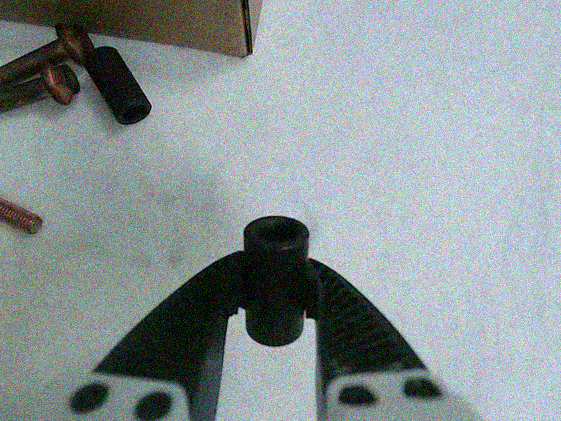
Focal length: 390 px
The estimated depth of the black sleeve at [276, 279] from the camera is 12 cm.
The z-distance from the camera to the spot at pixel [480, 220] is 20 cm.
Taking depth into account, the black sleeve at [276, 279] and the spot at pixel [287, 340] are 3 cm apart.
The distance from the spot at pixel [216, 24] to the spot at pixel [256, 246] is 12 cm.
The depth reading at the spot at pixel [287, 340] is 13 cm.
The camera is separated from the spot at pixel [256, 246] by 12 cm.
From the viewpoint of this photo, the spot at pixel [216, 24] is 19 cm away.
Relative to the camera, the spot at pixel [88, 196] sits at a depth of 20 cm.
